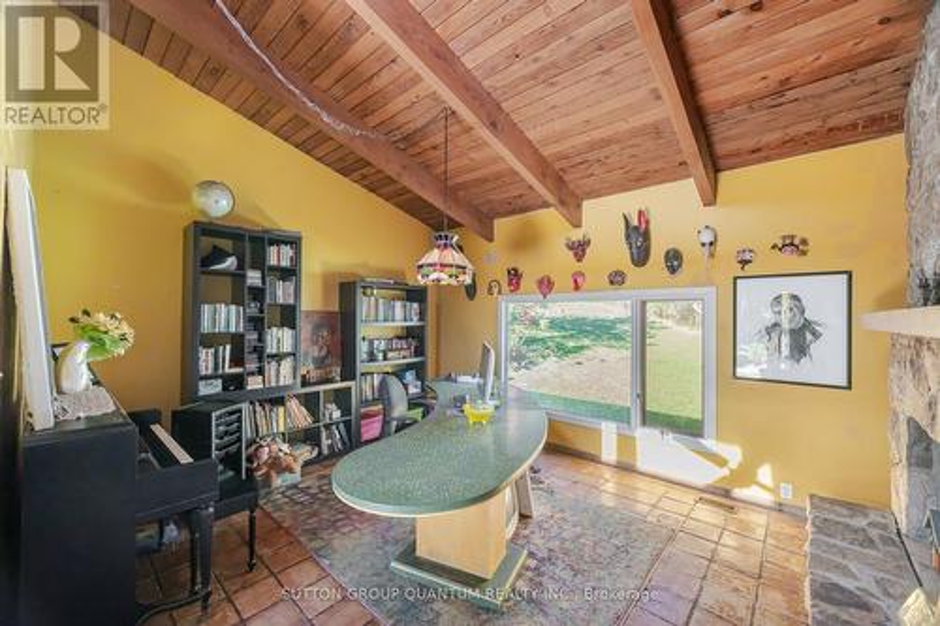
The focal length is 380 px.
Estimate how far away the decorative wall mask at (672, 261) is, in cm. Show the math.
Edge pixels: (673, 247), (673, 275)
Real span ≈ 25.0 cm
Apparent span = 275 - 247 = 28 px
Distance = focal length · real span / apparent span = 380 · 25.0 / 28 = 339.3 cm
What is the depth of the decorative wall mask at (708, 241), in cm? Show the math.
Edge pixels: (707, 225), (707, 258)
Real span ≈ 27.7 cm
Apparent span = 258 - 225 = 33 px
Distance = focal length · real span / apparent span = 380 · 27.7 / 33 = 319.0 cm
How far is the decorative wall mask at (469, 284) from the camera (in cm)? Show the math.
Edge pixels: (472, 272), (471, 300)
Real span ≈ 36.7 cm
Apparent span = √((472 - 471)² + (300 - 272)²) = 28 px
Distance = focal length · real span / apparent span = 380 · 36.7 / 28 = 498.1 cm
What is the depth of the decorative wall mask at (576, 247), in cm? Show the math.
Edge pixels: (578, 235), (578, 263)
Real span ≈ 28.5 cm
Apparent span = 263 - 235 = 28 px
Distance = focal length · real span / apparent span = 380 · 28.5 / 28 = 386.8 cm
